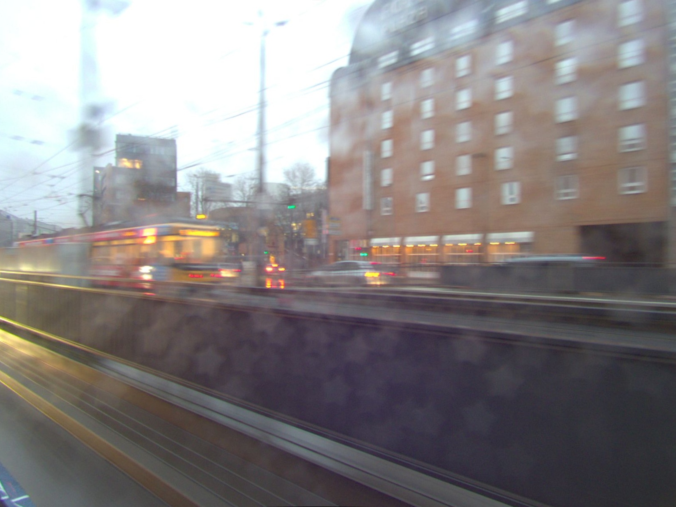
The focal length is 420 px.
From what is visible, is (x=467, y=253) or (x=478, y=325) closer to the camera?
(x=478, y=325)

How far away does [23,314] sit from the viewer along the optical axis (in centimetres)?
648

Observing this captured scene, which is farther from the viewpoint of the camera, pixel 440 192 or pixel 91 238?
pixel 440 192

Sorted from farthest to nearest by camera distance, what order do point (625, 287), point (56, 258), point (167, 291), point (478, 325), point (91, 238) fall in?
1. point (56, 258)
2. point (91, 238)
3. point (167, 291)
4. point (625, 287)
5. point (478, 325)

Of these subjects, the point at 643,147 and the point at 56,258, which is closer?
the point at 56,258

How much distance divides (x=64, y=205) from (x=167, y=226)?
17.6m

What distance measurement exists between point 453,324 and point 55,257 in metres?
26.5

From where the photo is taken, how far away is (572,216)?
30.8 m

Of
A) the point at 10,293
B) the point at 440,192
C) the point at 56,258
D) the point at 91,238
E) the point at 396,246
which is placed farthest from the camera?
the point at 396,246

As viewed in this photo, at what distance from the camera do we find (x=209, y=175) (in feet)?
85.5

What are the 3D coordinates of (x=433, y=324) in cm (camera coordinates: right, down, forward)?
(222, 161, 994)

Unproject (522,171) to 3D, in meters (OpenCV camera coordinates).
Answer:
(14.15, -6.12, 33.06)

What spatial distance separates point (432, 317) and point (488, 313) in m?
1.46

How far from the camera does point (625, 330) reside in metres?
9.24

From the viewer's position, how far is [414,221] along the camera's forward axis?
39064 millimetres

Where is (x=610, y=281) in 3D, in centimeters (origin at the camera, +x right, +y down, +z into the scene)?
(787, 79, 1256)

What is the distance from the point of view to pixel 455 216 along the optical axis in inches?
1437

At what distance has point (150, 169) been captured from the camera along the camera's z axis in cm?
7370

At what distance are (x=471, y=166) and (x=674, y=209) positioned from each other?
13655 millimetres

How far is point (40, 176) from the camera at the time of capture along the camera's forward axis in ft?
65.9

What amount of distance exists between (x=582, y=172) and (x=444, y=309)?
2426 cm

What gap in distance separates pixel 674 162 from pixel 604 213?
15.2 ft

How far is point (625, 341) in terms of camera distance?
7.64 metres
